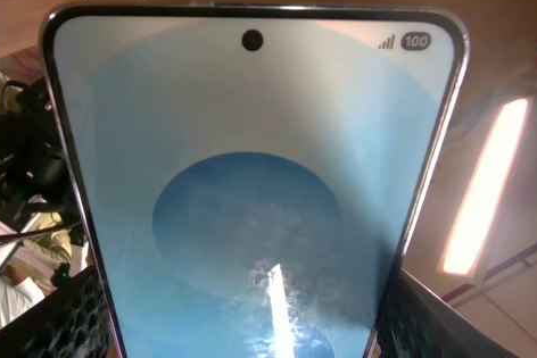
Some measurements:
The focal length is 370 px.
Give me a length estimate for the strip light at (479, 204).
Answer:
The maximum extent of the strip light at (479, 204) is roughly 95.7 centimetres.
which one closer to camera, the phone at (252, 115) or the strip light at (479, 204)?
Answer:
Looking at the phone at (252, 115) and the strip light at (479, 204), the camera sits closer to the phone.
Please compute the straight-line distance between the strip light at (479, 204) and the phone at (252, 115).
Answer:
In the real scene, the strip light at (479, 204) and the phone at (252, 115) are separated by 212.5 centimetres, point to point.
